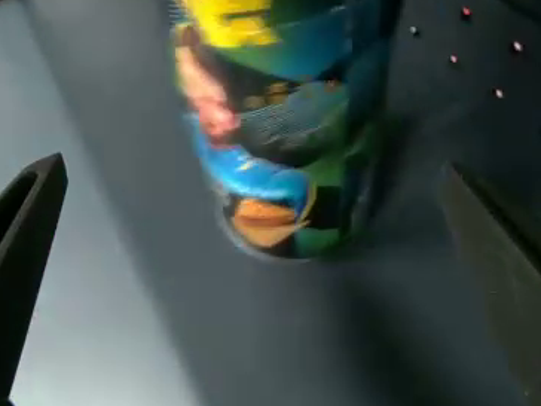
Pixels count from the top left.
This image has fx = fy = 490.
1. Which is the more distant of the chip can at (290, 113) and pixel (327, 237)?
pixel (327, 237)
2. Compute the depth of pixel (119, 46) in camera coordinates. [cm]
31.5
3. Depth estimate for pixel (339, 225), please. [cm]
19.1
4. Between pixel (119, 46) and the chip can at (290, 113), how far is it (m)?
0.225
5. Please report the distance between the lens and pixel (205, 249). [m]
0.230
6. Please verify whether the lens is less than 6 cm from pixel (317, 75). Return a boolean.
false
